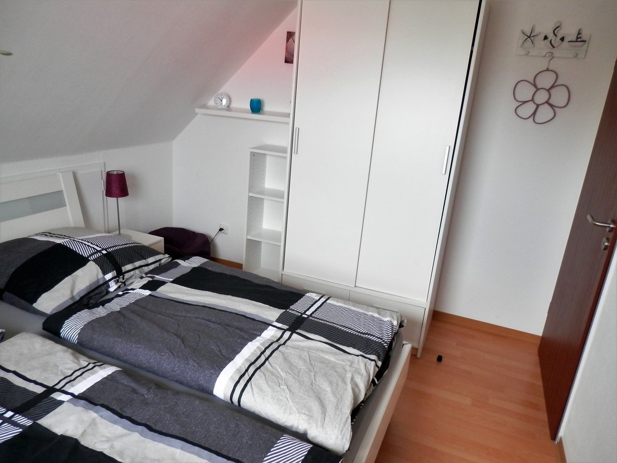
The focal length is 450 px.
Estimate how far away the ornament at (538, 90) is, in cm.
257.0
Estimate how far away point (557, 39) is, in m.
2.475
